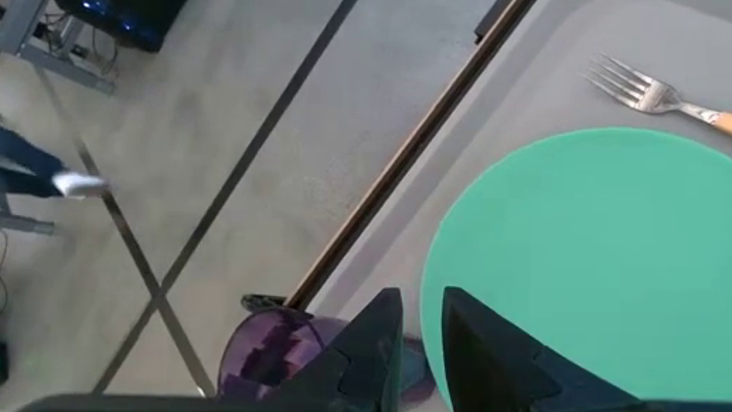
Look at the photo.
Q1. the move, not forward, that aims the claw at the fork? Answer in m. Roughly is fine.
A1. right by 0.18 m, then up by 0.04 m

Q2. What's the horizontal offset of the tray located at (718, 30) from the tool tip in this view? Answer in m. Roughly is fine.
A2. right by 0.23 m

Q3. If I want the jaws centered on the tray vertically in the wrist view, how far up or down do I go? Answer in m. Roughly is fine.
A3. up by 0.08 m

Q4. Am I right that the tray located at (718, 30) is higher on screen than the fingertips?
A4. yes

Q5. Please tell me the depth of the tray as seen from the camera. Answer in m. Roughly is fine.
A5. 0.32 m

